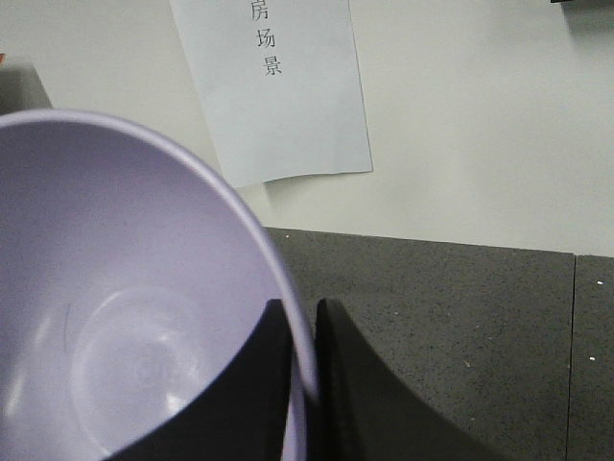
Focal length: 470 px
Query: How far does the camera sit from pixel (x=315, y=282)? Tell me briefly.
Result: About 0.642 metres from the camera.
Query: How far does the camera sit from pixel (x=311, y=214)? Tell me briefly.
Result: About 0.767 metres from the camera.
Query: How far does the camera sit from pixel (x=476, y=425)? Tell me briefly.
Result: About 0.432 metres from the camera.
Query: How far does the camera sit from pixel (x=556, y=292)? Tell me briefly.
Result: About 0.543 metres from the camera.
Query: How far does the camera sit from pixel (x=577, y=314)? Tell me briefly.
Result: About 0.511 metres from the camera.
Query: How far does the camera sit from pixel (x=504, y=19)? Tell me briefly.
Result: About 0.478 metres from the camera.
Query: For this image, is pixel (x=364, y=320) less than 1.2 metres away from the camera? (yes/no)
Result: yes
